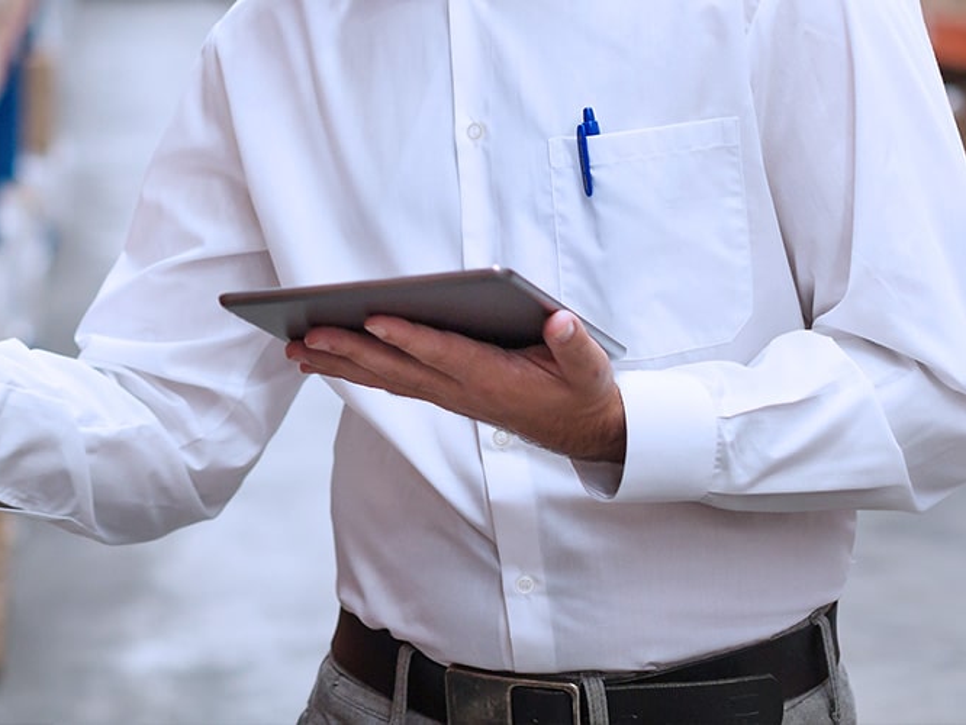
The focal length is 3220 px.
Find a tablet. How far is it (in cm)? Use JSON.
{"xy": [414, 300], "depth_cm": 170.3}
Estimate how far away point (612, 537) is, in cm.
193.0
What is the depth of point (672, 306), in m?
1.910
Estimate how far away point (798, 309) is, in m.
1.933
